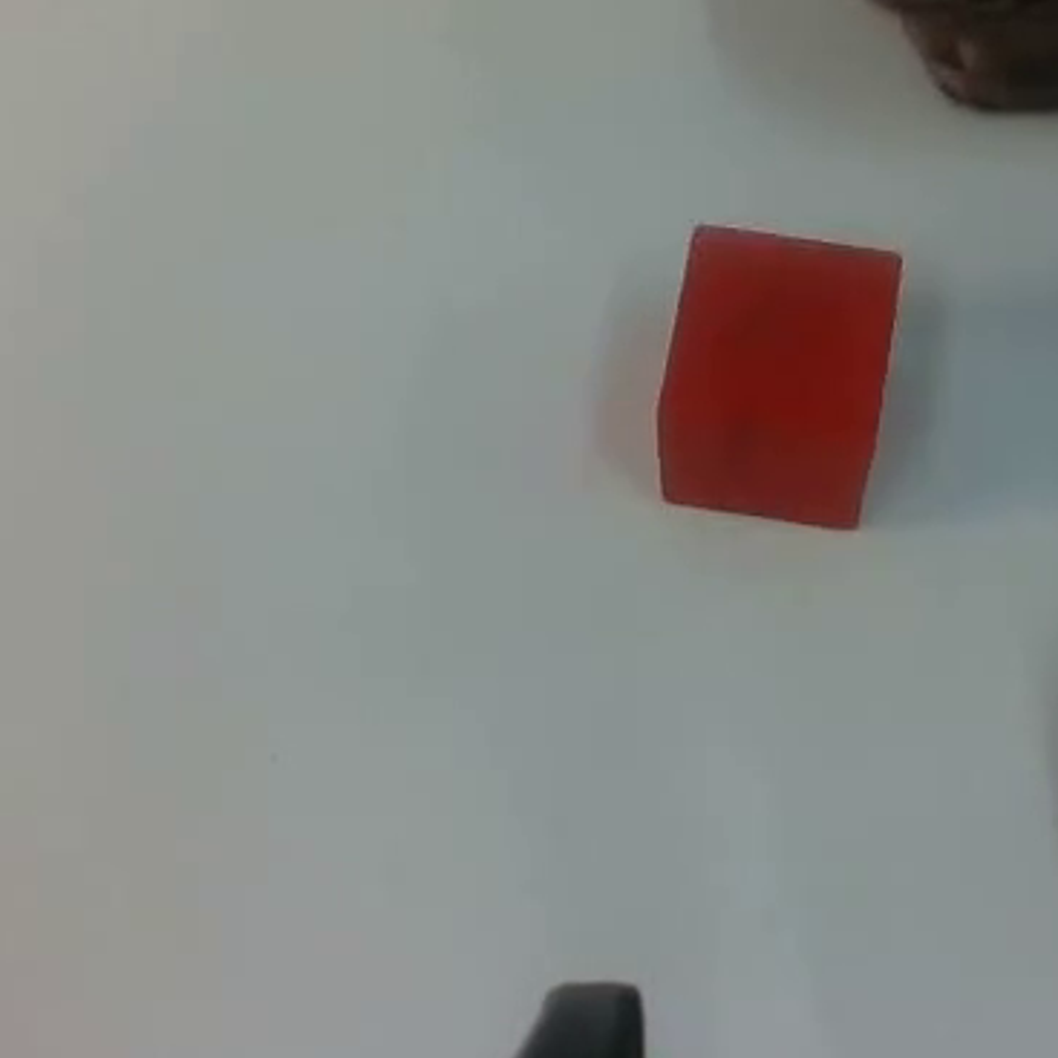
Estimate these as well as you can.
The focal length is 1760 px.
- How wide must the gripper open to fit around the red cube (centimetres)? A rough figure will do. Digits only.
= 5
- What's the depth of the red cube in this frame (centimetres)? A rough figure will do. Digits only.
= 39
